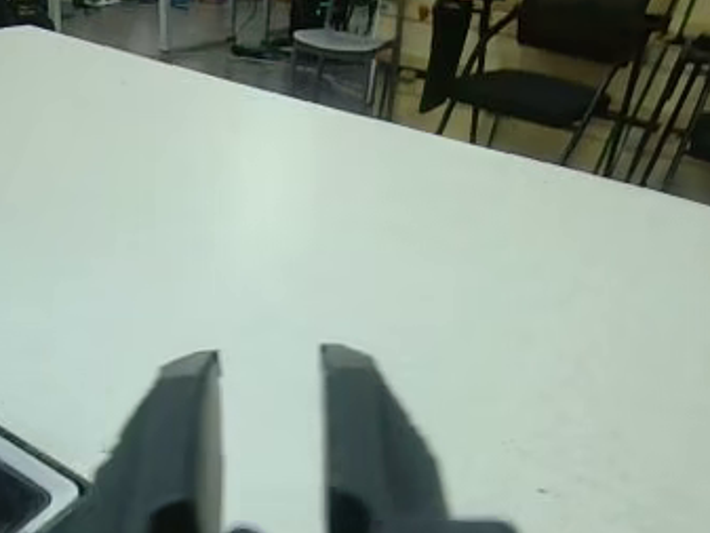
Input: which one closer to camera, point column 435, row 70 or point column 38, row 460?
Output: point column 38, row 460
Input: How far into the scene is point column 249, row 30, counting from the camera?
Output: 4.584 metres
Input: What's the depth to the table stand chairs at column 557, row 36?
Output: 2.891 metres
